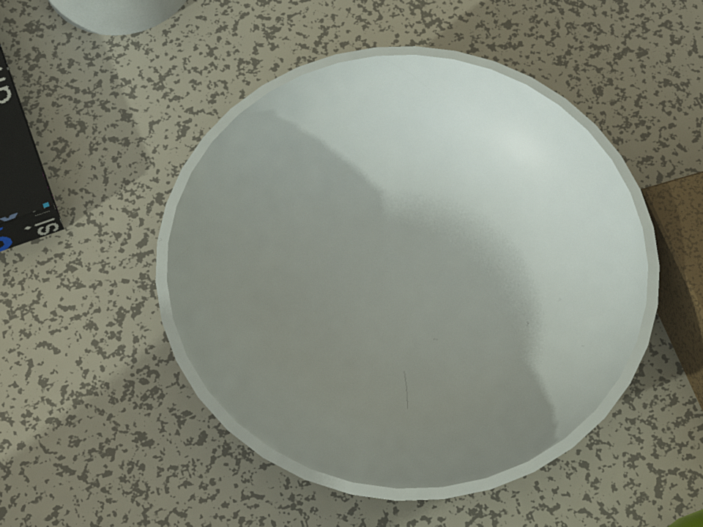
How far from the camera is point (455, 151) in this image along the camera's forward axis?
0.384 metres

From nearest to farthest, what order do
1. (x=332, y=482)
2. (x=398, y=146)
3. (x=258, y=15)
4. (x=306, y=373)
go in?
1. (x=332, y=482)
2. (x=306, y=373)
3. (x=398, y=146)
4. (x=258, y=15)

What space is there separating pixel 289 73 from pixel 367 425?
0.337ft

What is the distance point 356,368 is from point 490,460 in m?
0.049

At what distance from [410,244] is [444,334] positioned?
0.030 m

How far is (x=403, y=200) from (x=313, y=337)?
51 millimetres

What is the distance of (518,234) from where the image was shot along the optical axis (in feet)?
1.239

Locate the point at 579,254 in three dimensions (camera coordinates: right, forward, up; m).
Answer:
(0.065, 0.367, 0.003)

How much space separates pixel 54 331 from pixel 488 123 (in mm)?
141

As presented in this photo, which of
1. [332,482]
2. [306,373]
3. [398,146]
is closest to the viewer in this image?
[332,482]

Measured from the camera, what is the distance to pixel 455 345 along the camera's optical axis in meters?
0.365

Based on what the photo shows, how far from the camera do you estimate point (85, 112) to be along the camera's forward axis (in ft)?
1.324

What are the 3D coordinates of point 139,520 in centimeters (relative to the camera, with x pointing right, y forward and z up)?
(-5.7, 34.7, -7.0)

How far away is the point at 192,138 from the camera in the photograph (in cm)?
39.9

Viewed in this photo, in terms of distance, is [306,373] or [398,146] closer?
[306,373]

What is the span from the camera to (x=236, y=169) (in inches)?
14.56

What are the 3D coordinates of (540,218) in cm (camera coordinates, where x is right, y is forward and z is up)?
(5.5, 37.6, 1.3)

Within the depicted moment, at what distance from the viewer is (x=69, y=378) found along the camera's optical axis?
1.198 feet

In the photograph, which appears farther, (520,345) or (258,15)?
(258,15)

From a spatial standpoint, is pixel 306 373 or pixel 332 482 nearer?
pixel 332 482

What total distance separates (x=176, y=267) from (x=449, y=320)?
80 millimetres

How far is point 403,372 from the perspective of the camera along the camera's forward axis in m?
0.361

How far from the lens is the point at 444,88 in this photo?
14.88 inches
